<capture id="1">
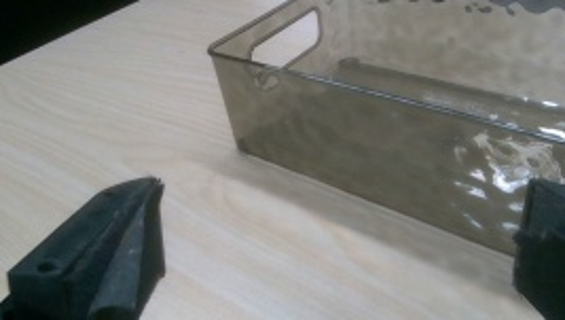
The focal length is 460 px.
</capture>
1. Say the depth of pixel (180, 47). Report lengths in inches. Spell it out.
Nineteen inches
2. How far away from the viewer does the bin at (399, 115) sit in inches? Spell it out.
Eight inches
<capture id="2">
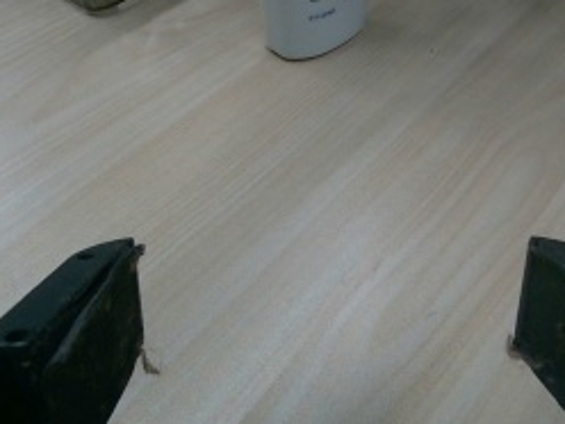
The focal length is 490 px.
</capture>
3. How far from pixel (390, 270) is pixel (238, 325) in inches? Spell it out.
Two inches
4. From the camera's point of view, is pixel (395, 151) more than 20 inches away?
No
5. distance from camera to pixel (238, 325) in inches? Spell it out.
Six inches
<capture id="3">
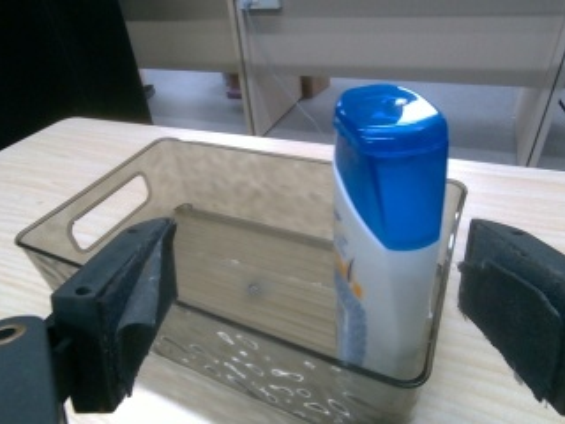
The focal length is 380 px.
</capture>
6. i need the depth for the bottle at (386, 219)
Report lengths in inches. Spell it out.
Five inches
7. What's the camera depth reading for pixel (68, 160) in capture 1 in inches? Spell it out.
Fourteen inches
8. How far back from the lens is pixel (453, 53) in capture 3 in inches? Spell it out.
Fifty-three inches
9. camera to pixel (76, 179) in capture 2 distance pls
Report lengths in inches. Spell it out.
Seven inches
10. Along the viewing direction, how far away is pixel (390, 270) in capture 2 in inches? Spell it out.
Six inches
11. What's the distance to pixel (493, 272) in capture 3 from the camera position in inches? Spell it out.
Three inches
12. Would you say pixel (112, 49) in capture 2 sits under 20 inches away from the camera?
Yes
